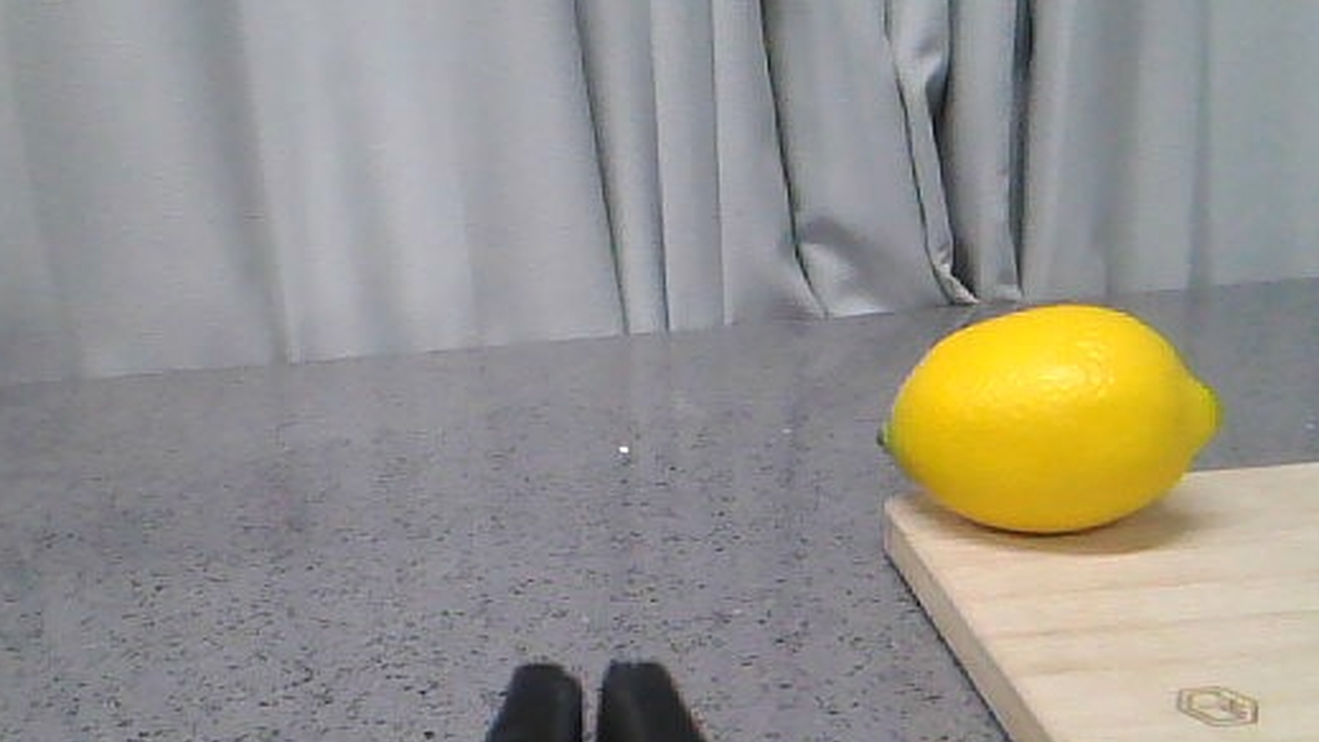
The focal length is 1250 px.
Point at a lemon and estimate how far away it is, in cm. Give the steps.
Position in the image: (1050, 420)
Edges: (957, 511), (1145, 323)
Size in the image = √((1145 − 957)² + (511 − 323)²) = 266 px
True size ≈ 7.5 cm
Depth = focal length × true size ÷ size in the image = 1250 × 7.5 ÷ 266 = 35.2 cm
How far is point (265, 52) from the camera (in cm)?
69.2
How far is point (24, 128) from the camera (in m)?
0.659
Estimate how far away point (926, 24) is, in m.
0.663
